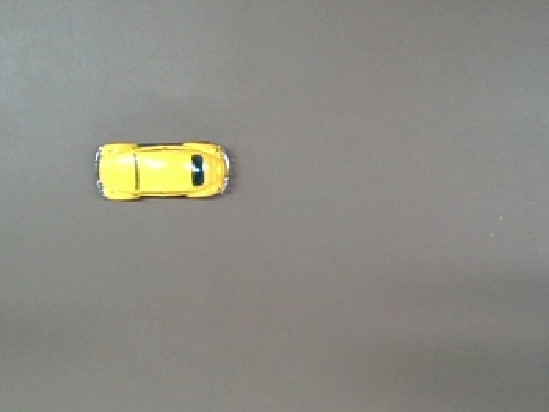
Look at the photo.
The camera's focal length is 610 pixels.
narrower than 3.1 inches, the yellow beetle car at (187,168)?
yes
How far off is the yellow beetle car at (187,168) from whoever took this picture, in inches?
about 19.3 inches
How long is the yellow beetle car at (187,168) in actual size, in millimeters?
about 109 millimeters
